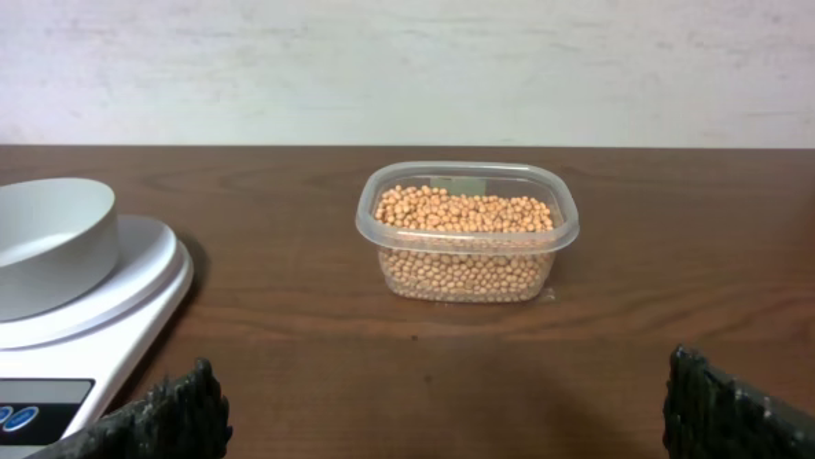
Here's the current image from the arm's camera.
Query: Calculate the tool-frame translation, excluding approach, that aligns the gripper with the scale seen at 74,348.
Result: 0.227 m to the left, 0.102 m down.
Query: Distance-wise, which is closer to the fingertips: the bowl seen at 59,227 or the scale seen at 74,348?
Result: The scale.
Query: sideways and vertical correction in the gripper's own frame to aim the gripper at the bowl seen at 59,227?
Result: 0.286 m to the left, 0.055 m down.
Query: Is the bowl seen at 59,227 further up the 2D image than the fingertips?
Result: Yes.
